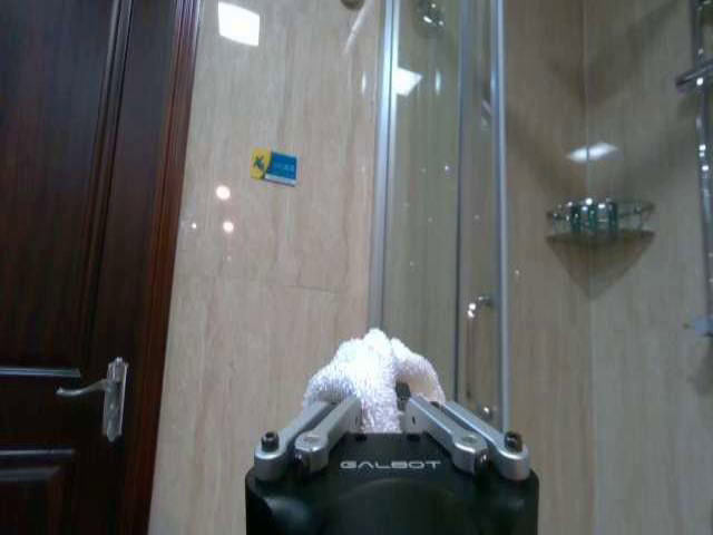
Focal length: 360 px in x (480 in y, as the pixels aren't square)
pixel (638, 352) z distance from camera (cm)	113.3
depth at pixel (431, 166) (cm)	90.5
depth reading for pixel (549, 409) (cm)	119.4
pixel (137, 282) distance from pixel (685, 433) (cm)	152.4
